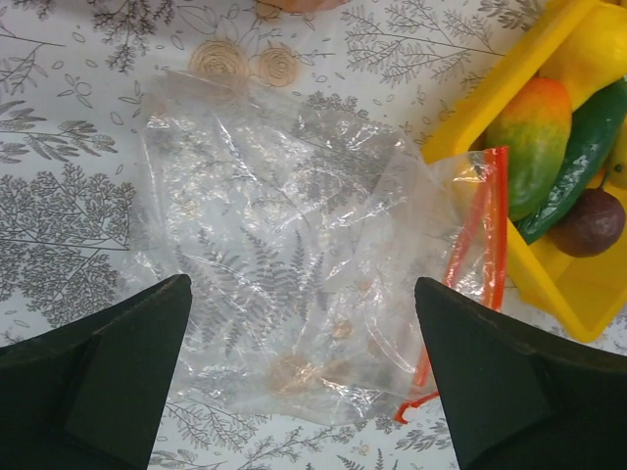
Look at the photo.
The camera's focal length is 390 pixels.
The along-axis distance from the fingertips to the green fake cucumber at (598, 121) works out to 0.204 m.
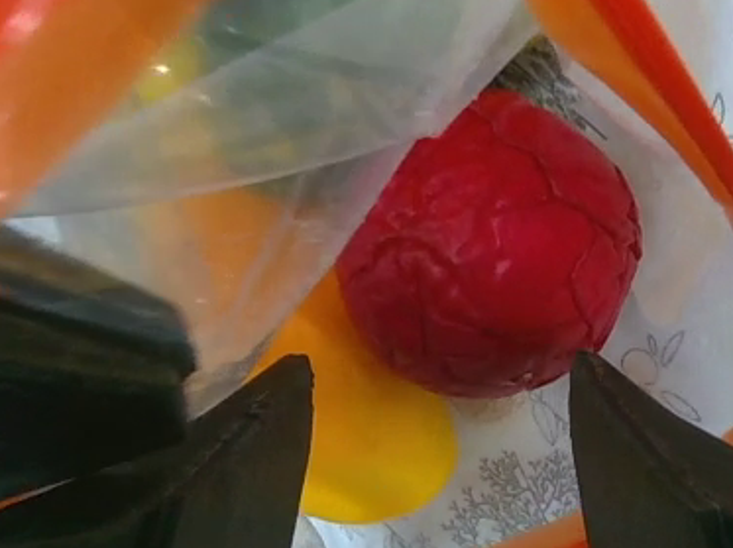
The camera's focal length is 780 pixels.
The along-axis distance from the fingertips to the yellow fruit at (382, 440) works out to 0.009 m.
